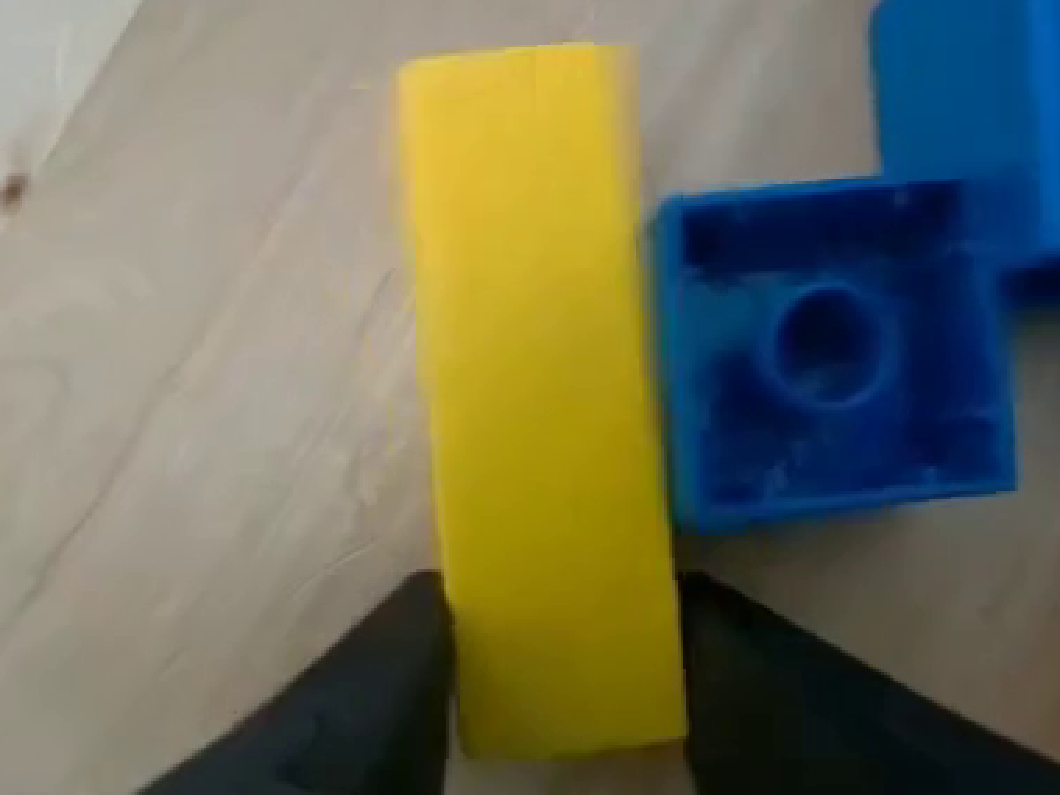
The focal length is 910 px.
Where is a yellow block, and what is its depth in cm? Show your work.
Position in the image: (511, 112)
Edge pixels: (508, 52), (572, 752)
Size in pixels = √((572 − 508)² + (752 − 52)²) = 703 px
True size ≈ 7.2 cm
Distance = focal length × true size ÷ size in pixels = 910 × 7.2 ÷ 703 = 9.3 cm
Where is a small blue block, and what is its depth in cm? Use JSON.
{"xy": [835, 377], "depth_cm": 9.0}
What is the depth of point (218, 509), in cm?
10.3
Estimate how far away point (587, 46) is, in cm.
9.0
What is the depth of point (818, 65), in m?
0.098
